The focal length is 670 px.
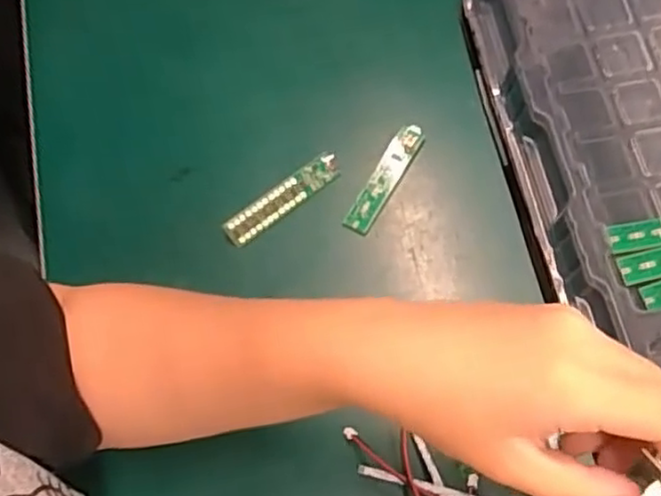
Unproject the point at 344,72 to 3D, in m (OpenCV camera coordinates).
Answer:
(0.014, -0.128, 0.507)

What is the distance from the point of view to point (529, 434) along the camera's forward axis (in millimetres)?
209

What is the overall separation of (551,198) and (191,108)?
0.263 metres

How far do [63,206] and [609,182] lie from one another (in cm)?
36.3

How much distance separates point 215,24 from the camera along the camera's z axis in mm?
535

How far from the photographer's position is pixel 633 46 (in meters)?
0.436

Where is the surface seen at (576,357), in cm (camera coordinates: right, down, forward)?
(7.8, 3.4, 20.0)

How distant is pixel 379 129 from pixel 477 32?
95mm

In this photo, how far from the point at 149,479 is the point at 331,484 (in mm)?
102

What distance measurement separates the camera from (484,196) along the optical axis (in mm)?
428

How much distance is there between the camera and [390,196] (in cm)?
44.5

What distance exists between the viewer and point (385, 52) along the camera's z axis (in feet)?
1.668

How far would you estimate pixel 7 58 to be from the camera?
30.13 inches

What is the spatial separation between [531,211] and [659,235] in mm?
77

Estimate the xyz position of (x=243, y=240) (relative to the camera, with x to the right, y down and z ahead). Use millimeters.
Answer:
(-52, -4, 443)

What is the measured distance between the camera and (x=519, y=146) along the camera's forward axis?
418 mm

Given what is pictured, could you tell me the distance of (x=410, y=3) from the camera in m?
0.516

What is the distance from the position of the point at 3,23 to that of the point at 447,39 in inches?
18.81
